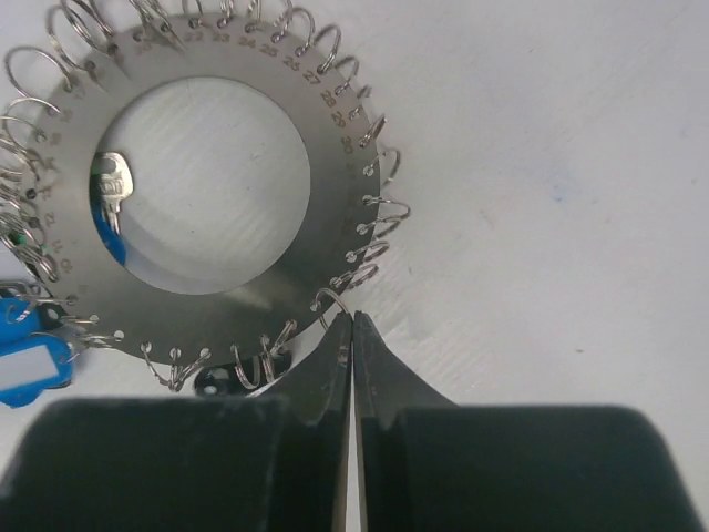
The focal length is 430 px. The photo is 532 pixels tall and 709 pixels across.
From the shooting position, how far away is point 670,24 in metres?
0.201

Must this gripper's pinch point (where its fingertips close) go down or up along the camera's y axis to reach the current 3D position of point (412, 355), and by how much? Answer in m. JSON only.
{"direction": "down", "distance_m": 0.023}

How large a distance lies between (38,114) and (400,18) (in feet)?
0.508

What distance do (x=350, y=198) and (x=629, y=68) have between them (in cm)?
14.8

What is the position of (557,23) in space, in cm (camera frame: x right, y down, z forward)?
(9.2, -11.3, 19.4)

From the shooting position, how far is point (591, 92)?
7.90 inches

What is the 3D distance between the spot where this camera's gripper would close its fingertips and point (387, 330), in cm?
5.8

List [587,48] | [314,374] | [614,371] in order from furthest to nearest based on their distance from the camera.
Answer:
[614,371]
[587,48]
[314,374]

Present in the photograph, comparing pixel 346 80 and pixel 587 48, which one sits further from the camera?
pixel 587 48

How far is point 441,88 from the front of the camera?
192mm

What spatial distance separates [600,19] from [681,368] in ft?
0.593

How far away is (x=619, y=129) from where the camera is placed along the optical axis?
0.672ft

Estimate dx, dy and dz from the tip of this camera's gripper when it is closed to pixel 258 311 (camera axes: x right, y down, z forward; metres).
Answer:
(-0.040, 0.000, 0.037)

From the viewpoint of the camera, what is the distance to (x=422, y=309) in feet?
0.674

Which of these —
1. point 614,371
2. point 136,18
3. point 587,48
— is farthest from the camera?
point 614,371

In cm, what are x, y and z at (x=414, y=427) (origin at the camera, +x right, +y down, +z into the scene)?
(0.4, 1.2, 3.2)

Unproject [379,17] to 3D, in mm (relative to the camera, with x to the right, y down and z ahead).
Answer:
(10, -109, 185)

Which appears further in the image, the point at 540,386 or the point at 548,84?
the point at 540,386

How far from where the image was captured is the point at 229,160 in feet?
0.608

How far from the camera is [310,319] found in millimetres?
186

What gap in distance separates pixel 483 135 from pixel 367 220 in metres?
0.069

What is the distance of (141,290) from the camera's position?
18.0cm

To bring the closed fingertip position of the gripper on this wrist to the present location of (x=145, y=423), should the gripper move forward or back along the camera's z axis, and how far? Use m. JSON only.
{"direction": "back", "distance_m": 0.117}

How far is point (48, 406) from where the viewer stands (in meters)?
0.191

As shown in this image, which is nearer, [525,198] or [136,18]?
[136,18]

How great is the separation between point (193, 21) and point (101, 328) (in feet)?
0.428

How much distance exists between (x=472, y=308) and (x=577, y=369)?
6.7 centimetres
